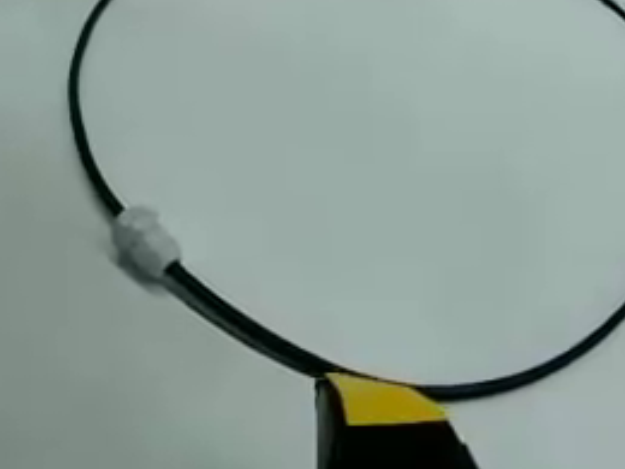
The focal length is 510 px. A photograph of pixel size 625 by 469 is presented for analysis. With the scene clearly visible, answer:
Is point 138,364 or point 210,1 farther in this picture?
point 210,1

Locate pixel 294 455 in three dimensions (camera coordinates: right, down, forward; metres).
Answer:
(-0.002, 0.085, 0.184)

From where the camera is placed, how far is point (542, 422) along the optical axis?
0.200 metres

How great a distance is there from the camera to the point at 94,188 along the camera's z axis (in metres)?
0.234

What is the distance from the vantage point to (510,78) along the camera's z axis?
316 mm

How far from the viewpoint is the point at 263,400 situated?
7.62 inches

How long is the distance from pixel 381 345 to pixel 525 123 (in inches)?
6.77

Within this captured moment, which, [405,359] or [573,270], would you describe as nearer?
[405,359]

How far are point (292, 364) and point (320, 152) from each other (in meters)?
0.112

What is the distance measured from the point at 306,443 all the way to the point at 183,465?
0.154ft

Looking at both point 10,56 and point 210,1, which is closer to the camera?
point 10,56

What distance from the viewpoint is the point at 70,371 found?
0.611 feet

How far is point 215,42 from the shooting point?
30.4cm

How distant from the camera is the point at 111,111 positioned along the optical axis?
0.863 ft

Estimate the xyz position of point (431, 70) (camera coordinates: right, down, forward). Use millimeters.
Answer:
(81, -99, 310)

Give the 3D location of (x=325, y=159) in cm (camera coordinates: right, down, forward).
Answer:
(0.7, -3.8, 26.1)

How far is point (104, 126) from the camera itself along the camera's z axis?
0.256 meters

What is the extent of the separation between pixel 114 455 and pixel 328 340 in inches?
3.81

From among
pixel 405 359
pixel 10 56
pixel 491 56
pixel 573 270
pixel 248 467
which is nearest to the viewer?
pixel 248 467

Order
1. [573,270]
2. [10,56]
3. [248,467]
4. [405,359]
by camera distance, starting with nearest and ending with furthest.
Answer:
1. [248,467]
2. [405,359]
3. [573,270]
4. [10,56]

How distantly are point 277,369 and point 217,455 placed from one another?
4.2 cm

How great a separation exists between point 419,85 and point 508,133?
2.47 inches

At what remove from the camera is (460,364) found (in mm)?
211
